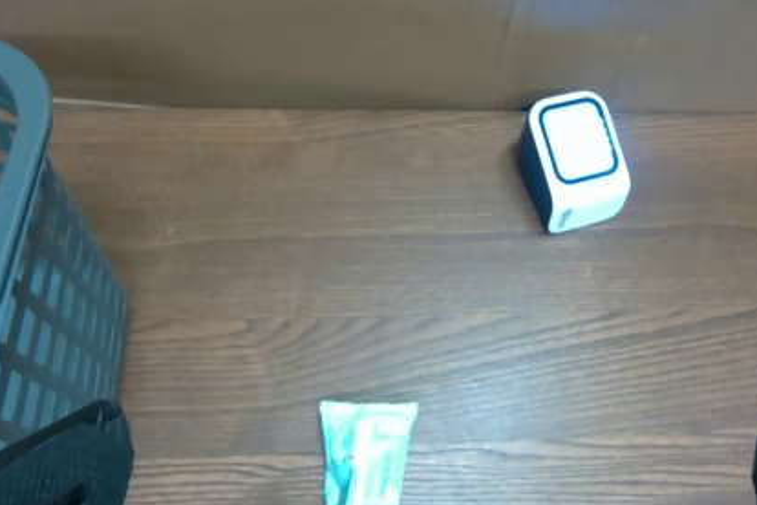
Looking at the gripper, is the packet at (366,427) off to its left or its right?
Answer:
left
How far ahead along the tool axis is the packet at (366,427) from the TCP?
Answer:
roughly 31.5 cm
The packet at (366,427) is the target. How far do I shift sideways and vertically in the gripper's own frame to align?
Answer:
6.2 cm to the left, 31.3 cm down
